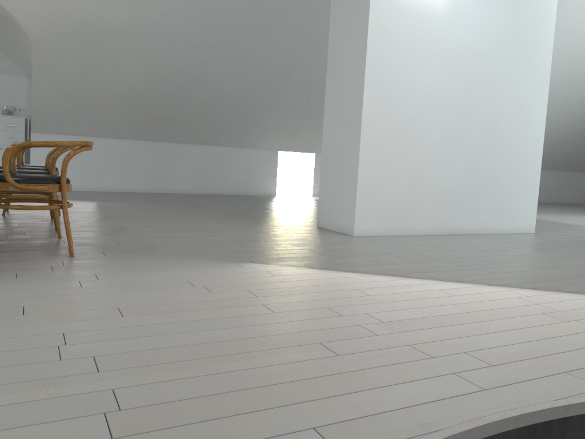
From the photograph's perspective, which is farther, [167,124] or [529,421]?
[167,124]

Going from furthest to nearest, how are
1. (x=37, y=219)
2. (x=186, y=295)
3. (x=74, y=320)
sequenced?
(x=37, y=219), (x=186, y=295), (x=74, y=320)

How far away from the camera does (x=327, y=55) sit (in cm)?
805

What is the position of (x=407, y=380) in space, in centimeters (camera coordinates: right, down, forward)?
(36, 56, 161)

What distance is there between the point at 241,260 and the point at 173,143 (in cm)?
619

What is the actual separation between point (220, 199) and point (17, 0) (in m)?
3.92

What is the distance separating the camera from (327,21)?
7.44 m

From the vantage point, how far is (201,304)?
2.31 metres

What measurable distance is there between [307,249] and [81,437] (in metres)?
2.87

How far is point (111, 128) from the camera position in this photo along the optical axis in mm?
8391

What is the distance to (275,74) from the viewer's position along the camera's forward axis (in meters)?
8.16

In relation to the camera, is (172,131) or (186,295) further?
(172,131)

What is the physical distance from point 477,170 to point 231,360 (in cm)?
460

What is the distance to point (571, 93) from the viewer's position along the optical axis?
35.3ft

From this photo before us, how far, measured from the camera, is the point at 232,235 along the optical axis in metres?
4.49

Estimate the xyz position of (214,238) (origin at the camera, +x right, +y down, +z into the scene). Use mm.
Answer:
(-653, 287, 4237)

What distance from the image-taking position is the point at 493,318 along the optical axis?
7.74 ft

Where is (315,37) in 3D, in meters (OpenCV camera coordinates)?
(0.35, -2.52, 7.67)

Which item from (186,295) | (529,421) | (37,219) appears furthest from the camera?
(37,219)

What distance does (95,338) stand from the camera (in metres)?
1.81

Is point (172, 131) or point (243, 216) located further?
point (172, 131)

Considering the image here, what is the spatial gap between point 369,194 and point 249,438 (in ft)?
12.7

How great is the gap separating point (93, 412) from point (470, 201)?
499cm
